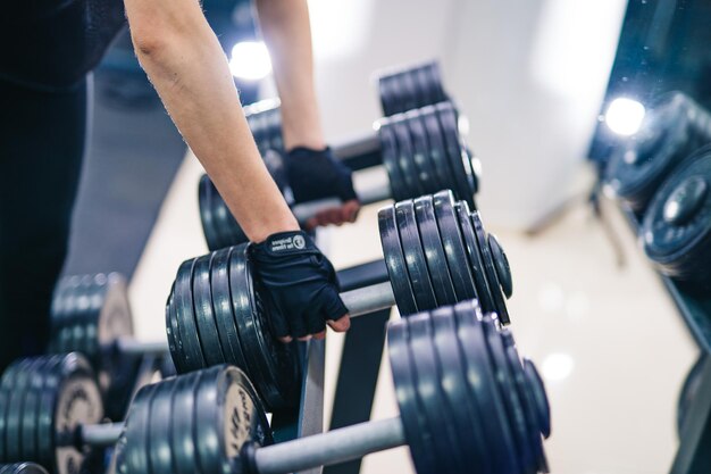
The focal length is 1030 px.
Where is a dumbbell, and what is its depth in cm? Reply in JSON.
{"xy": [415, 283], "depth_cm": 110.7}
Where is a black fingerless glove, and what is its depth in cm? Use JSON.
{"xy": [297, 283], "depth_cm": 112.7}
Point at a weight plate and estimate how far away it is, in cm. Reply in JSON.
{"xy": [261, 337], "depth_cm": 111.1}
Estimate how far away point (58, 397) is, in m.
1.33
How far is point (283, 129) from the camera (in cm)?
143.7
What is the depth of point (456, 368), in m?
0.96
